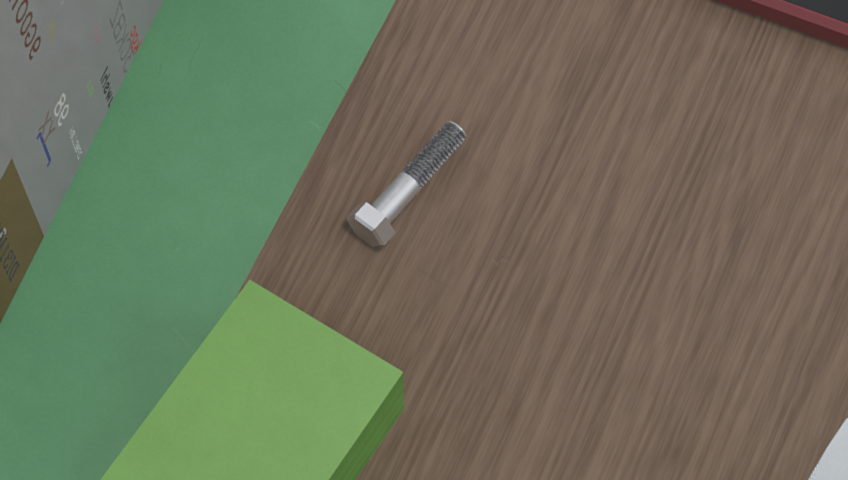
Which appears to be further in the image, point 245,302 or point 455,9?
point 455,9

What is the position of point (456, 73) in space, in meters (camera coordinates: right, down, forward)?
(0.007, -0.038, 0.439)

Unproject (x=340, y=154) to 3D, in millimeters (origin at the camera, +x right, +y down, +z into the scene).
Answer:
(-19, -19, 430)

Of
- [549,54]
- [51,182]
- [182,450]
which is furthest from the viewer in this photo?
[549,54]

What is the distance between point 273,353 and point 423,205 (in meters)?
0.058

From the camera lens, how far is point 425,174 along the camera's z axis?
421 millimetres

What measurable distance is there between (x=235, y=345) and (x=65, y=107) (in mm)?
66

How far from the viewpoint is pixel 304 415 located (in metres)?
0.381

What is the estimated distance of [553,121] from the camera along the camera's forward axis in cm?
43.4

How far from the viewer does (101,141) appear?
432mm

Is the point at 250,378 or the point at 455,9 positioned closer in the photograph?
the point at 250,378

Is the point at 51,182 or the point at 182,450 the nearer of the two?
the point at 182,450

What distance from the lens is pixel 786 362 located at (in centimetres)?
40.9

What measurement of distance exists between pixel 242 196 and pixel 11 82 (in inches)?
2.71

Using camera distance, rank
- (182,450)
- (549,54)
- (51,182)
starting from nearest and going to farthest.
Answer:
(182,450) < (51,182) < (549,54)

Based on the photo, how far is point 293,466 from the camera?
37.6cm

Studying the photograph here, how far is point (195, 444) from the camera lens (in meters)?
0.378

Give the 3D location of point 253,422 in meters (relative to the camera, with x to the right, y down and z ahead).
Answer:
(-0.034, 0.036, 0.380)

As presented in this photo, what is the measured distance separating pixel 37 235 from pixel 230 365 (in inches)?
2.39

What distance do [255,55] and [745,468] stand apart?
0.146m

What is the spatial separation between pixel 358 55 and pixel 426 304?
2.55 inches

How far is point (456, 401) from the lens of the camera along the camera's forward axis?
405mm

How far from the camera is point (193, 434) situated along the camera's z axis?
379mm
